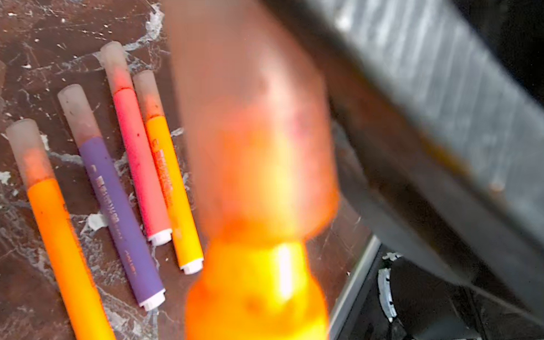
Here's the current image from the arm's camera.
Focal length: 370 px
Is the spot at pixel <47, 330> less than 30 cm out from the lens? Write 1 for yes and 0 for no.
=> 1
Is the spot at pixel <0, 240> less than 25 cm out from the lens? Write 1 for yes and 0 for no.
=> 1
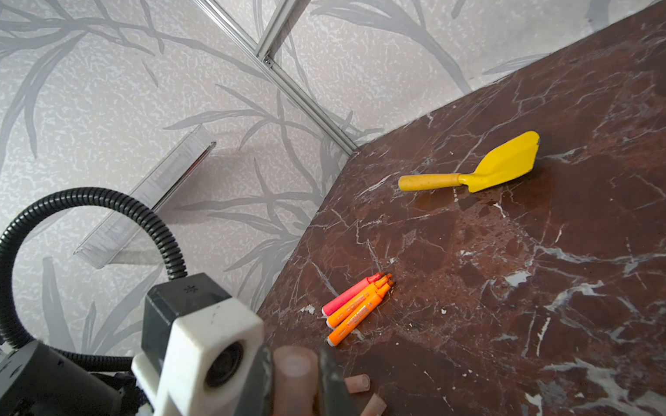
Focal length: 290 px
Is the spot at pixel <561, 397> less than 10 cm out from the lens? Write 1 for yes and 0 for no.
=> 0
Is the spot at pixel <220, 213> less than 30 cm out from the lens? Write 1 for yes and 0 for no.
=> 0
